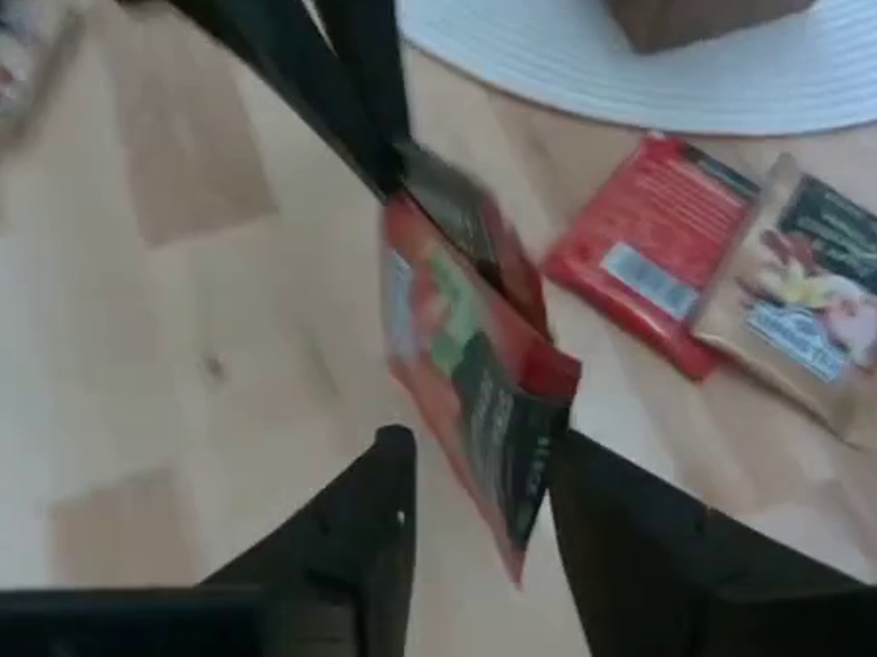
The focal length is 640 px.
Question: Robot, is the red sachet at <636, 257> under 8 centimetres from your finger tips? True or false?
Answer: False

